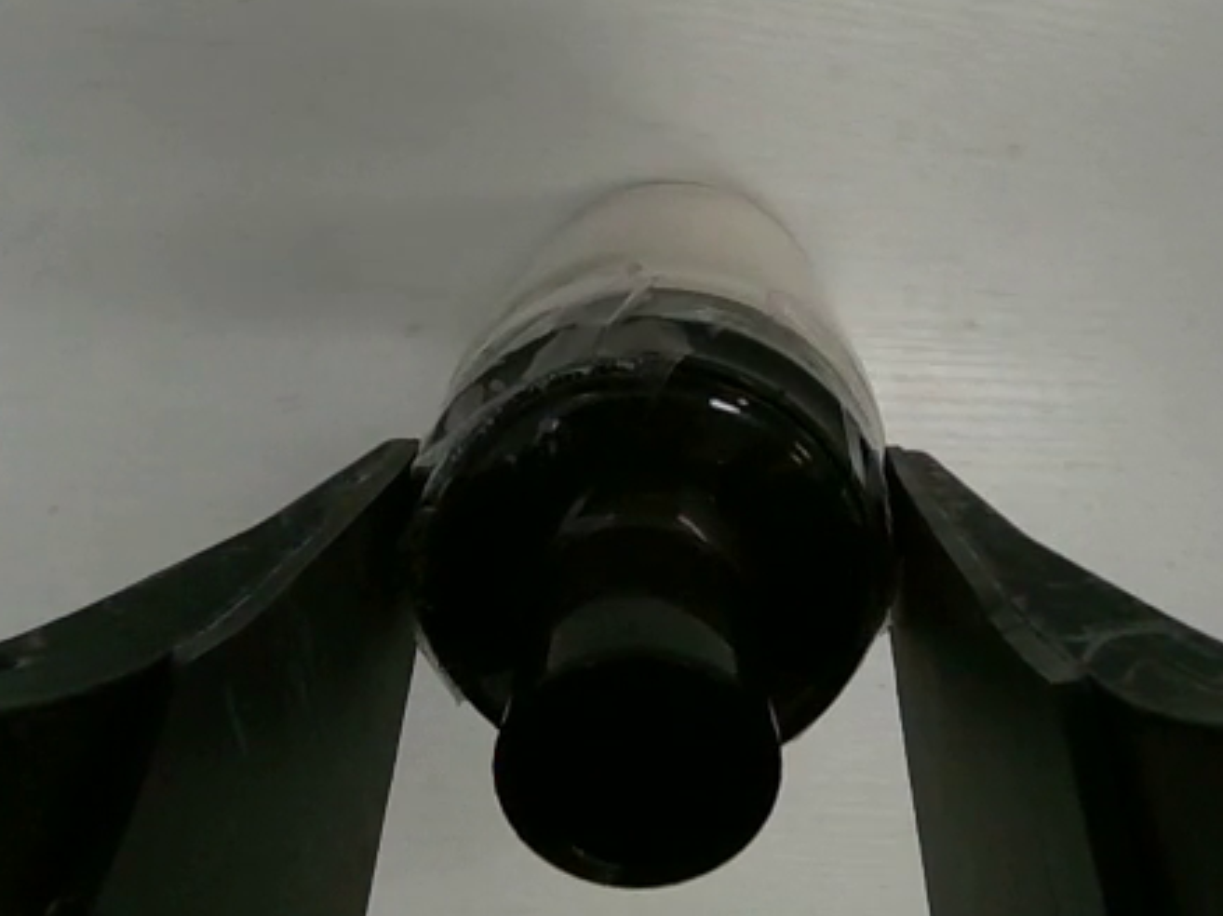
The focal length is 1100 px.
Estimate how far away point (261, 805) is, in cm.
8.8
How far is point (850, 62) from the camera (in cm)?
22.6
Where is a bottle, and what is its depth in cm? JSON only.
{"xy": [651, 534], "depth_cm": 11.4}
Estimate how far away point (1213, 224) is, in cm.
24.2
